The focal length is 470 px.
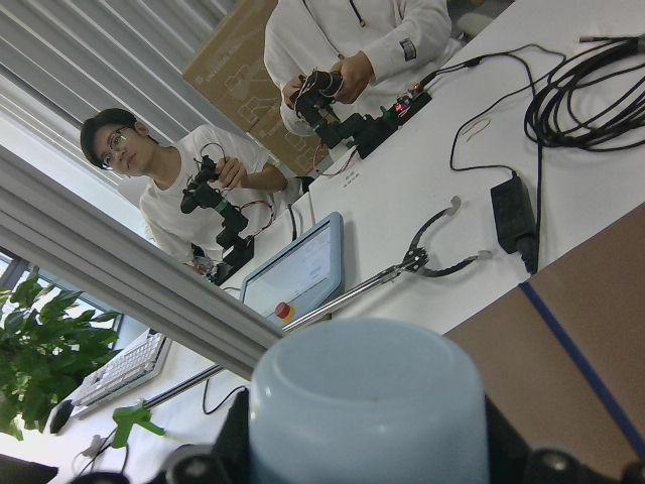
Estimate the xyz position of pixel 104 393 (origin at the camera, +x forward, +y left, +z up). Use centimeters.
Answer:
(126.4, 59.5, -41.0)

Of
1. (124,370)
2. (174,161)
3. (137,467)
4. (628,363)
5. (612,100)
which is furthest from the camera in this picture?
(174,161)

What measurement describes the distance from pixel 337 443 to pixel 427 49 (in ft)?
4.37

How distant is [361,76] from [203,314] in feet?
3.04

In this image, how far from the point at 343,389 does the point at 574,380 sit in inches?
15.06

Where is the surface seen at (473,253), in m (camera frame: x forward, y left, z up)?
(0.677, -0.215, -0.017)

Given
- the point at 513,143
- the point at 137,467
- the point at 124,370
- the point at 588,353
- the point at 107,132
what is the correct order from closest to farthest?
the point at 588,353, the point at 513,143, the point at 137,467, the point at 124,370, the point at 107,132

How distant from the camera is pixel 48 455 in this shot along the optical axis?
1336 mm

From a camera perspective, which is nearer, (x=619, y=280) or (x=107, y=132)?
(x=619, y=280)

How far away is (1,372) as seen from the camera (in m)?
2.56

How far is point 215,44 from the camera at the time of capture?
2583 mm

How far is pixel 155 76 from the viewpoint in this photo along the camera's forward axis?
10.050 ft

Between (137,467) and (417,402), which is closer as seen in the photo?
(417,402)

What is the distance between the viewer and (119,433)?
3.116 ft

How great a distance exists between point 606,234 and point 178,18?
9.939ft

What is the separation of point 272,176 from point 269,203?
0.09 meters

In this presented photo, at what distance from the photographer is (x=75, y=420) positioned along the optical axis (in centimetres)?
135.5

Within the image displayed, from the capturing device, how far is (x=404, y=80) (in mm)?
1303

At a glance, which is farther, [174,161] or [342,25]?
[174,161]

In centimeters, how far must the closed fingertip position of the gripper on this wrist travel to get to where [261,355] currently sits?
32.9

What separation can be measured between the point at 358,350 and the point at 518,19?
1.02 m

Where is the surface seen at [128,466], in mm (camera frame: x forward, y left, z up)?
(1000, 420, -480)

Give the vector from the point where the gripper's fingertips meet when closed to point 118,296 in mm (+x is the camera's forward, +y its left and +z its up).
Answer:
(253, 193, 9)

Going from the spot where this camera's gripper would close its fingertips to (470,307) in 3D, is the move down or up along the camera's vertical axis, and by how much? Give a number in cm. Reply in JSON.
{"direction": "down", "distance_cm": 2.9}

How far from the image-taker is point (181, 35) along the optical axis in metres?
2.95

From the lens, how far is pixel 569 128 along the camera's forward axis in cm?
67.5

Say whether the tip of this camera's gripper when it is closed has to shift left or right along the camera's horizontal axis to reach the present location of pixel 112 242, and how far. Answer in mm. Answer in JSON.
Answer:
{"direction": "left", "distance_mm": 185}
